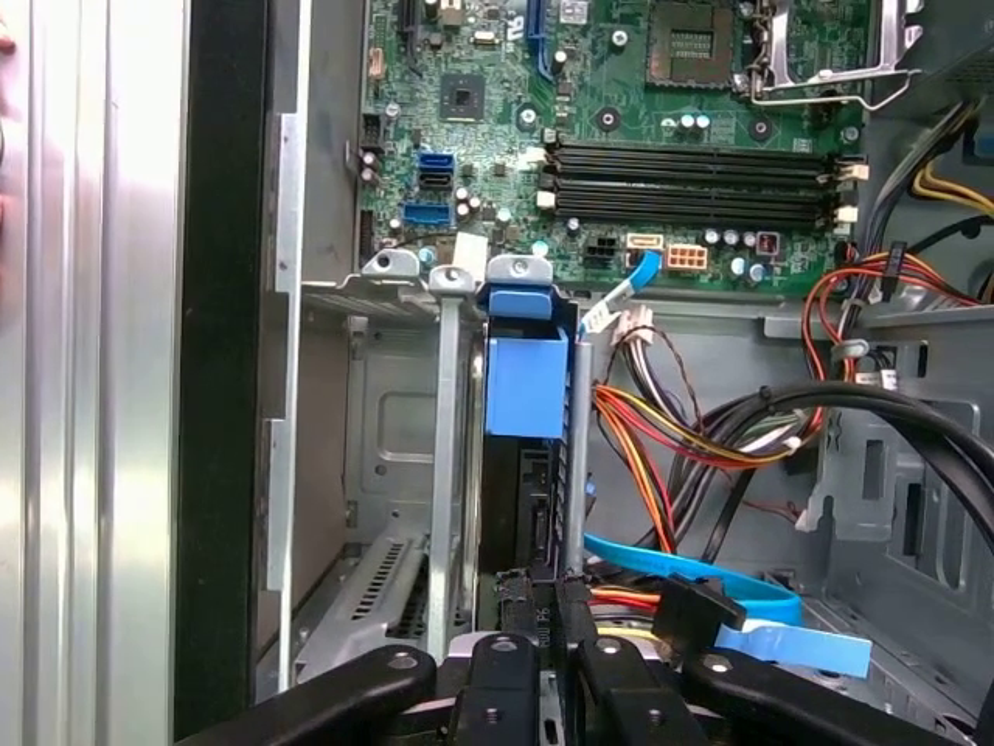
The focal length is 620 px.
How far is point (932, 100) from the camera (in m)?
0.29
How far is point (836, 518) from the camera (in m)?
0.27
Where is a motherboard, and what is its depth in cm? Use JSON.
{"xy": [581, 132], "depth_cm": 30.3}
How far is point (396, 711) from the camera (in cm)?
9.8
